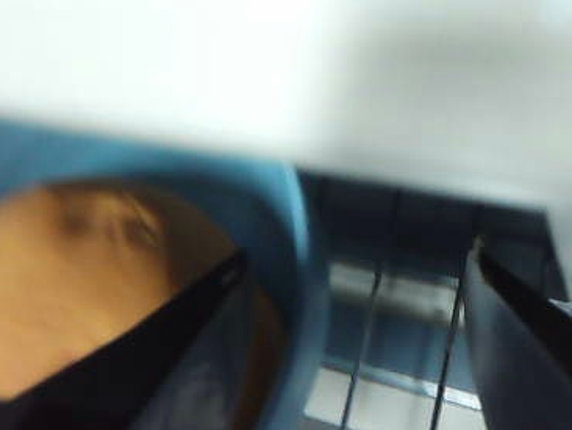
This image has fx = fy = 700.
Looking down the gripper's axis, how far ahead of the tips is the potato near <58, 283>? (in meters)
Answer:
0.011 meters.
